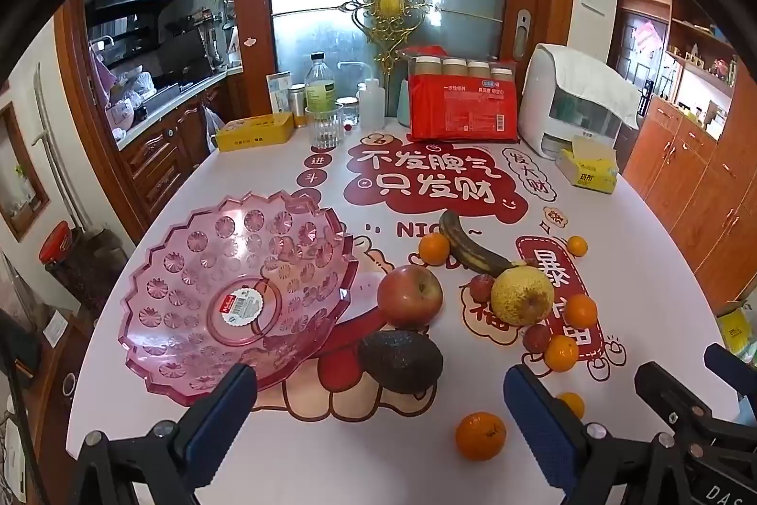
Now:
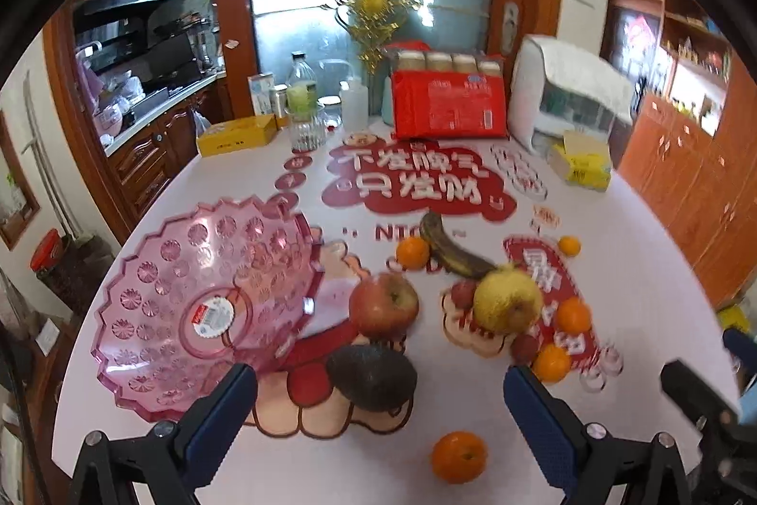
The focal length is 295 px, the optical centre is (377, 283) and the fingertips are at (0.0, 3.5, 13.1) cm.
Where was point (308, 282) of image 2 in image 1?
[341, 273]
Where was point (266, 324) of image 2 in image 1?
[296, 313]
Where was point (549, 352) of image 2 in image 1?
[560, 342]
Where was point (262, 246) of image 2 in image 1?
[290, 239]
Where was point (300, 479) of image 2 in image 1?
[330, 460]
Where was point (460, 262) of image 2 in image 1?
[478, 258]
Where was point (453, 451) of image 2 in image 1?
[475, 430]
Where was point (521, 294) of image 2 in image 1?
[536, 288]
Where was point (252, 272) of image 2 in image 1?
[280, 263]
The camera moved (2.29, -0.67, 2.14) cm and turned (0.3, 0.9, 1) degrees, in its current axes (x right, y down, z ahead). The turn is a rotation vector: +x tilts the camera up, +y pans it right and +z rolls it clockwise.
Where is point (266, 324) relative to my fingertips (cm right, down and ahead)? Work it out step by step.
In image 1: (296, 313)
Lens distortion: too large to triangulate
Depth by eye ≈ 28.3 cm
Right of the camera ≈ -11.3 cm
Down from the camera ≈ 4.1 cm
From the fingertips = (right, down, depth) - fingertips = (-11.3, 4.1, 28.3) - (0.0, 3.5, 13.1) = (-11.3, 0.6, 15.2) cm
Is that point where the fingertips would close? no
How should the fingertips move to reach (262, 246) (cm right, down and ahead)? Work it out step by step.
In image 1: (290, 239)
Lens distortion: too large to triangulate
Depth by eye ≈ 32.7 cm
Right of the camera ≈ -13.5 cm
Down from the camera ≈ -4.4 cm
From the fingertips = (right, down, depth) - fingertips = (-13.5, -4.4, 32.7) - (0.0, 3.5, 13.1) = (-13.5, -7.9, 19.6) cm
Is that point where the fingertips would close? no
